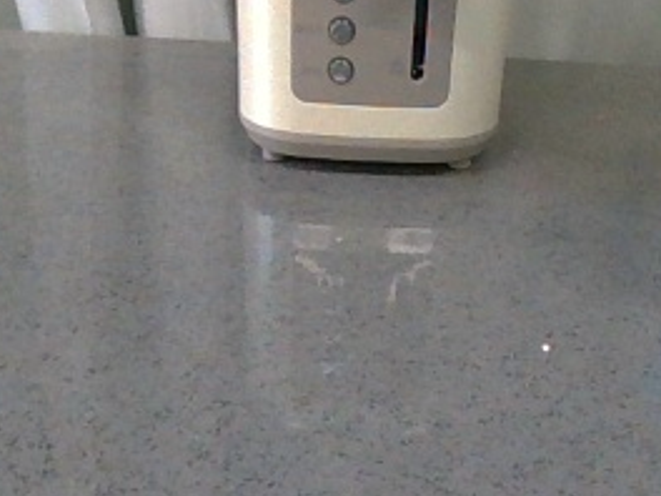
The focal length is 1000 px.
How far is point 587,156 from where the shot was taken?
0.619m

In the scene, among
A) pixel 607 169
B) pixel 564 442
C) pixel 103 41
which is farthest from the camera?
pixel 103 41

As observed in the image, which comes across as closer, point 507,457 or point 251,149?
point 507,457

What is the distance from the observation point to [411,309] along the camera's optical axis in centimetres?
44.3

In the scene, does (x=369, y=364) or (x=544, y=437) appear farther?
(x=369, y=364)

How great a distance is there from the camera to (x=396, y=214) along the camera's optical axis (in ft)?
1.756

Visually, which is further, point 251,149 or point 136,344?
point 251,149

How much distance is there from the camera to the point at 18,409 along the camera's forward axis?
1.209ft

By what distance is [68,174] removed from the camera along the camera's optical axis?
57.7cm

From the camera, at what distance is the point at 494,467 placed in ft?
1.126

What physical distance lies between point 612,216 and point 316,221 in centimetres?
15.9

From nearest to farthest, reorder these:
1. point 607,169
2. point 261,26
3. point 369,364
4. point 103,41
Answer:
point 369,364
point 261,26
point 607,169
point 103,41

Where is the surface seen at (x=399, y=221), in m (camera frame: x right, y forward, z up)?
(0.036, 0.526, 0.013)

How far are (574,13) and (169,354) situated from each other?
518 millimetres

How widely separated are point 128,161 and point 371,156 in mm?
143

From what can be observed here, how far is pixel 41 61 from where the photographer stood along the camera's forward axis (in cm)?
76.8

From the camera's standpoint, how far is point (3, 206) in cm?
53.6

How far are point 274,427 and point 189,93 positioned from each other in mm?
395

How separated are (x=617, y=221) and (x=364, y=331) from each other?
0.181 m

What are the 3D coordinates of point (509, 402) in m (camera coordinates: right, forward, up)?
(0.069, 0.379, -0.059)

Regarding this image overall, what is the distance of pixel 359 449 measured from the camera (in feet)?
1.152

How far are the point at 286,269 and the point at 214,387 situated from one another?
0.342 feet

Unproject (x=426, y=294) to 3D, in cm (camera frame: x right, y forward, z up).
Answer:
(4.4, 45.6, -2.2)
